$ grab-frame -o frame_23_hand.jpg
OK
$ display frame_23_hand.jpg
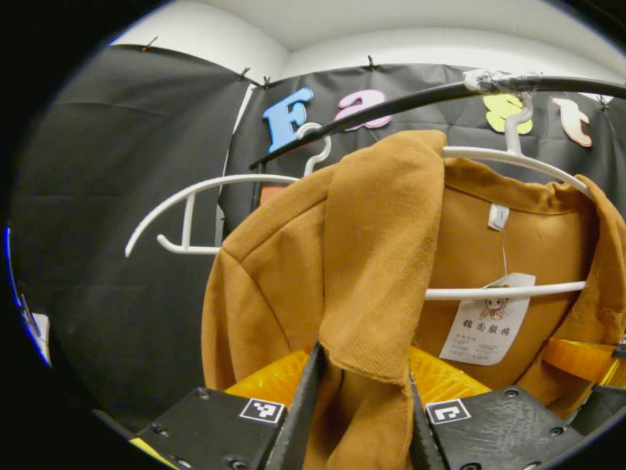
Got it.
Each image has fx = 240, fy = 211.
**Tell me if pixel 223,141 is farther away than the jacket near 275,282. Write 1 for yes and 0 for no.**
1

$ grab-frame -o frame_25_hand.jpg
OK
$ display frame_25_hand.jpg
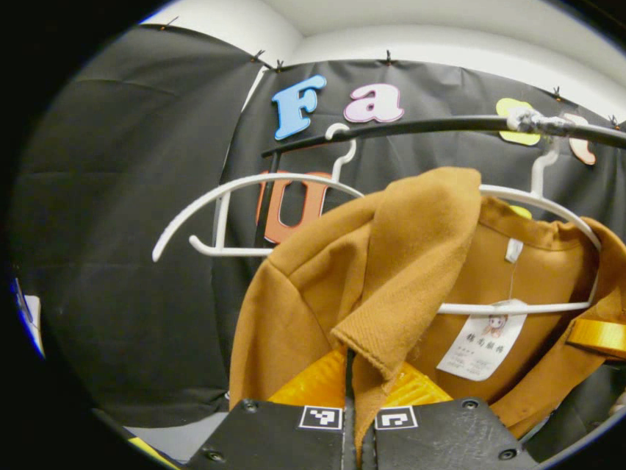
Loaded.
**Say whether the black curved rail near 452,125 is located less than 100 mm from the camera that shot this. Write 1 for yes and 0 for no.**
0

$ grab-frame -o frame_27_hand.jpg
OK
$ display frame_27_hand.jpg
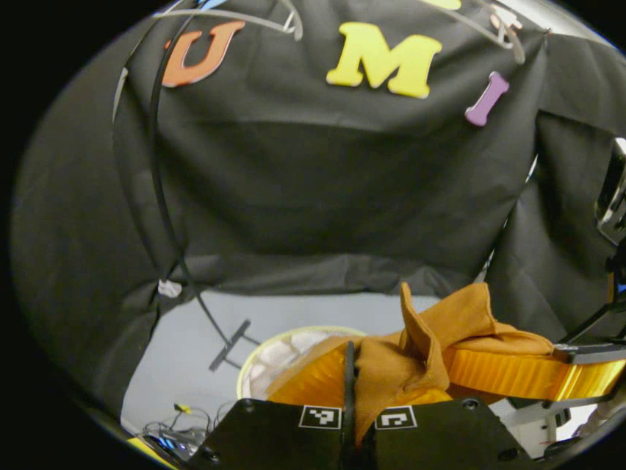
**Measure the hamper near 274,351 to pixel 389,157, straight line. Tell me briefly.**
Around 701 mm, point to point.

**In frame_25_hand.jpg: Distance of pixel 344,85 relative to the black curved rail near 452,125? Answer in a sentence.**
My estimate is 779 mm.

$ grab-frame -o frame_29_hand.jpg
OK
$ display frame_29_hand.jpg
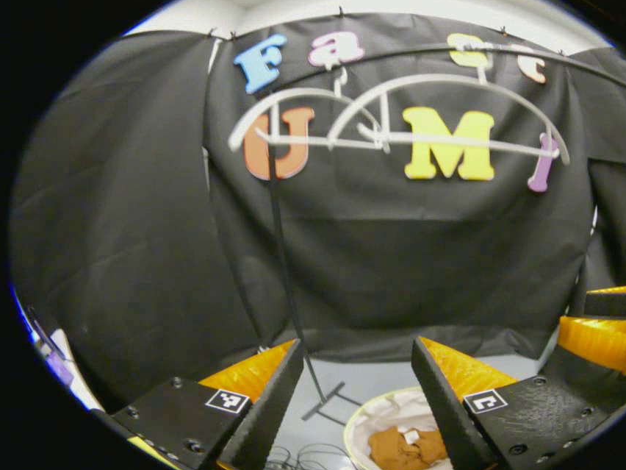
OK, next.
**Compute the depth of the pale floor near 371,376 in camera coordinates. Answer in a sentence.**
It's roughly 943 mm from the lens.

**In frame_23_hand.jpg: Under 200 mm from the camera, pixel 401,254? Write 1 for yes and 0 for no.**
1

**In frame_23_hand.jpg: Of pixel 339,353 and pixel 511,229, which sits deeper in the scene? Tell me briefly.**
Looks like pixel 511,229.

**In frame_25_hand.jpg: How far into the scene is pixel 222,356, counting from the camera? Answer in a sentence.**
It's 875 mm away.

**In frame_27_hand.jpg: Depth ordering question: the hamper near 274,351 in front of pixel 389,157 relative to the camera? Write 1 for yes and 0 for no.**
1

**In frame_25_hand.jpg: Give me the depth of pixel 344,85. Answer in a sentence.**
I'd estimate 726 mm.

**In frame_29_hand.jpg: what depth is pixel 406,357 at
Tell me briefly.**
Depth: 931 mm.

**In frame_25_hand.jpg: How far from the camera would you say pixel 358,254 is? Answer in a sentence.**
It's 121 mm away.

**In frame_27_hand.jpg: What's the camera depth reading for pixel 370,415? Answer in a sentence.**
The camera is 61 mm from pixel 370,415.

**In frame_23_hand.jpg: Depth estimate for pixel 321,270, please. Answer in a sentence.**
It's 116 mm away.

